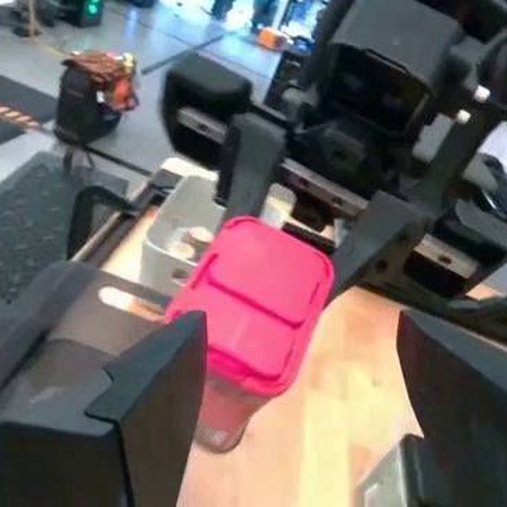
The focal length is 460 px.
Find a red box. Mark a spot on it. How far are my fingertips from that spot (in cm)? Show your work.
Where the fingertips would meet: at (300, 337), depth ~ 11.0 cm
Red box: at (259, 283), depth ~ 16.2 cm
Forward = object depth - fingertip depth = 16.2 - 11.0 = 5.2 cm
Right of the fingertips ~ -1.0 cm
Down from the fingertips ~ -1.0 cm
Straight-line distance = sqrt(forward**2 + right**2 + down**2) = sqrt(5.2**2 + (-1.0)**2 + (-1.0)**2) = 5.4 cm
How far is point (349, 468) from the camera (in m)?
0.415
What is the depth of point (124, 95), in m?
2.792
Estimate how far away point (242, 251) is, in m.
0.169
